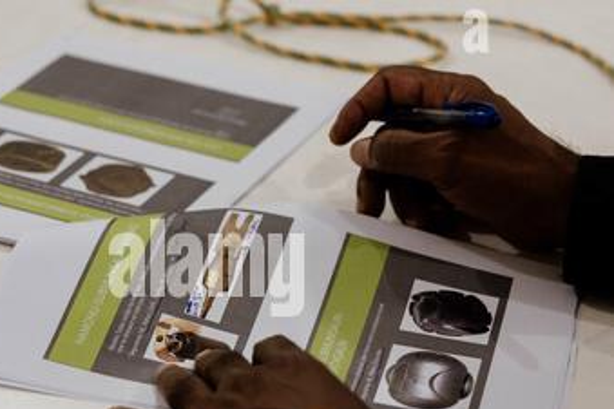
the white paper handout at pixel (310, 297) size along longest axis: 28.8 cm
lens-to-white paper handout at pixel (310, 297) distance: 94.4 cm
the blue pen at pixel (446, 116) z distance from camera: 96.5 cm
